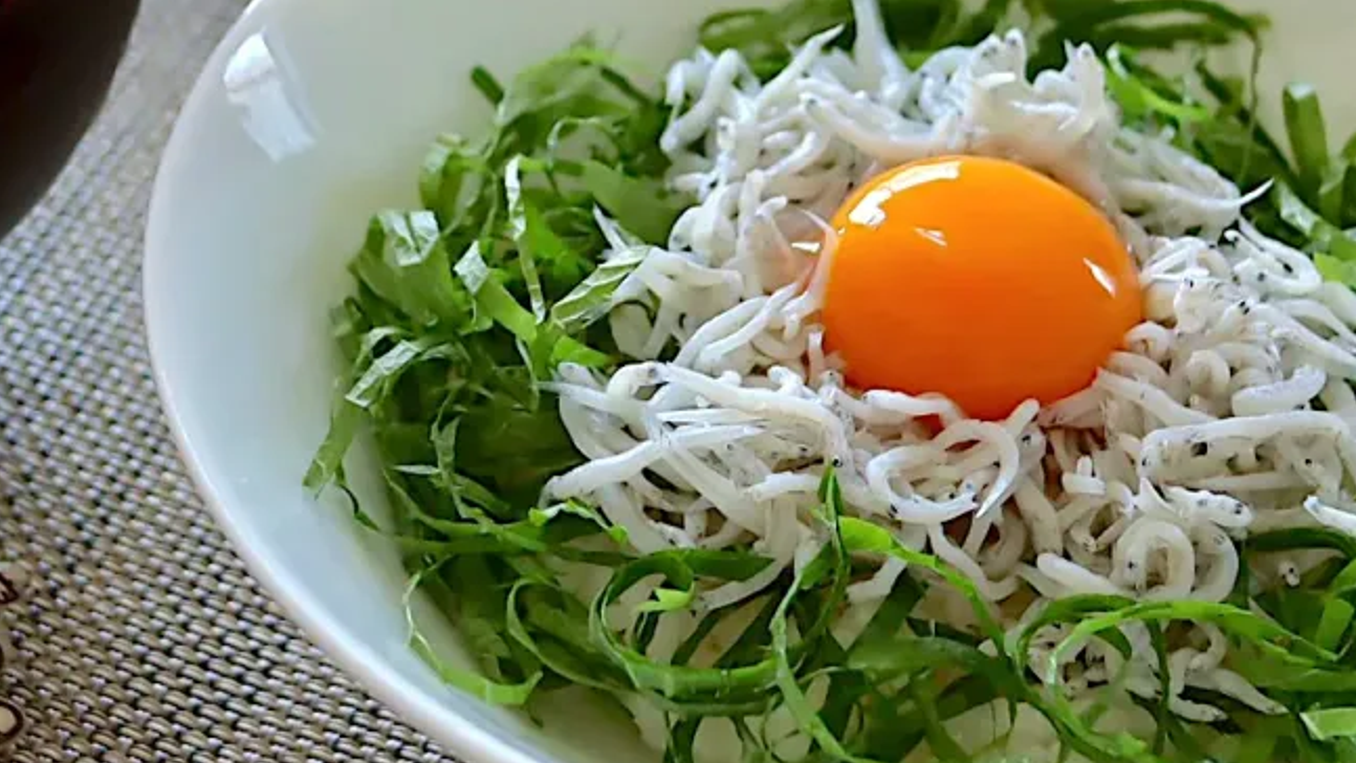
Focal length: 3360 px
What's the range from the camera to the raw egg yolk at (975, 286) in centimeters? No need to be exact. The camera is 38 centimetres from the raw egg yolk at (975, 286).
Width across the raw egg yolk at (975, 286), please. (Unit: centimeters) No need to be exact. About 4 centimetres.
